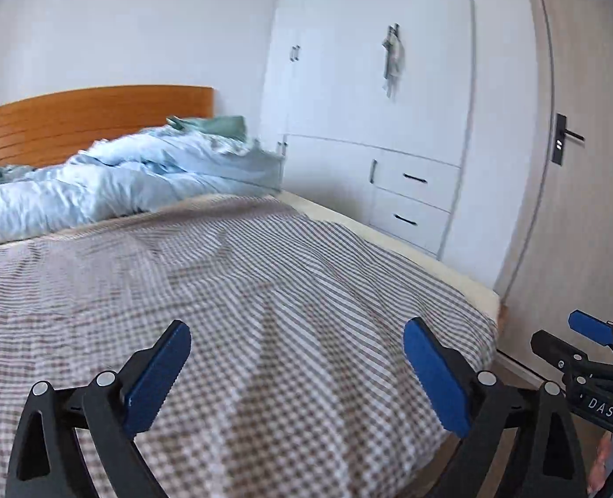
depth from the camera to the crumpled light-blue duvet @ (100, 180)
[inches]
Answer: 21.3 inches
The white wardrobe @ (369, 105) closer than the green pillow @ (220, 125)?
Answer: no
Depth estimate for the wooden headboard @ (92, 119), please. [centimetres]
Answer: 120.6 centimetres
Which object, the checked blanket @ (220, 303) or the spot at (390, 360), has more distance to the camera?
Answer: the checked blanket @ (220, 303)
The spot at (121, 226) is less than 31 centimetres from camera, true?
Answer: no
